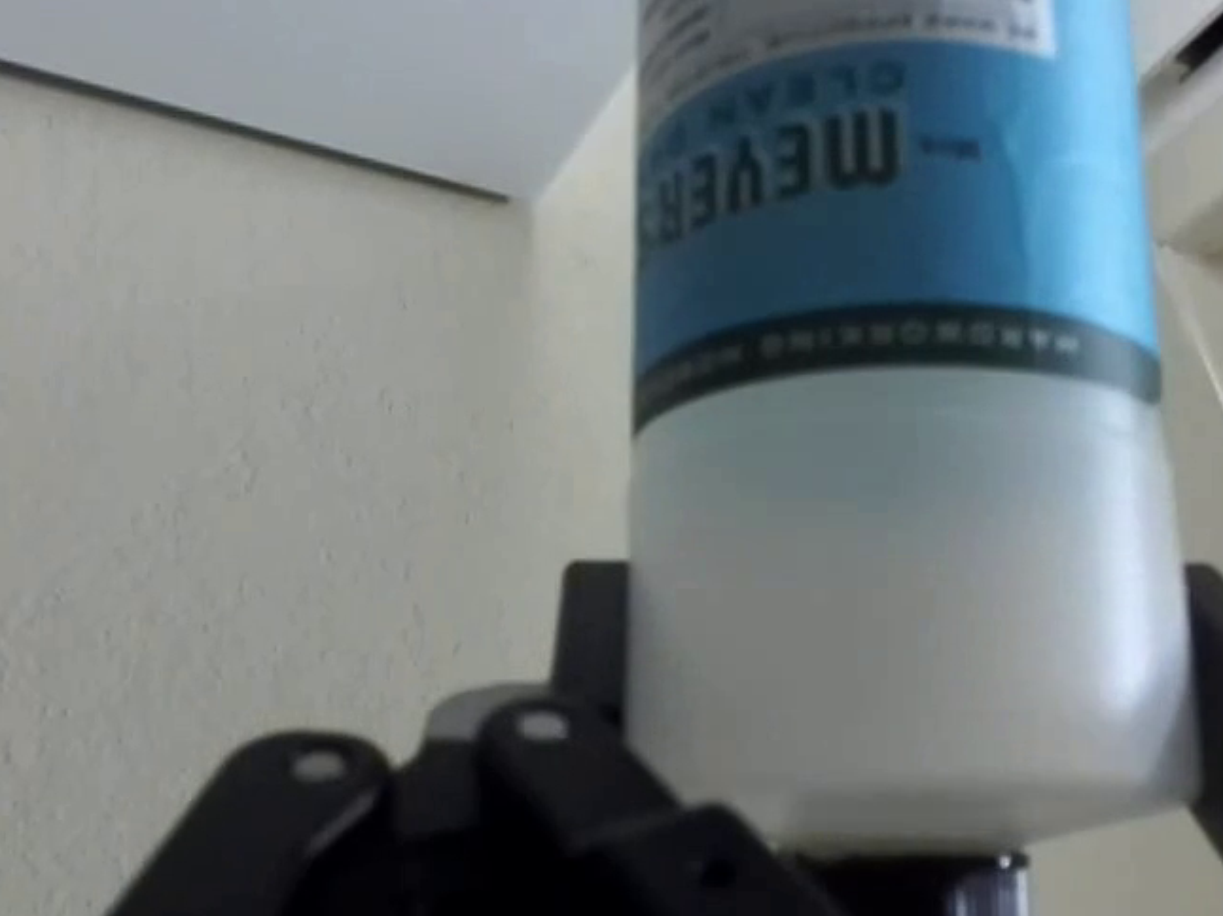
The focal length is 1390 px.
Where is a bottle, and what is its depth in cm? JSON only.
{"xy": [905, 659], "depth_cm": 13.2}
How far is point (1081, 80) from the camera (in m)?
0.15
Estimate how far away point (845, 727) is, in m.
0.13
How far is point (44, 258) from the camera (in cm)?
48.3
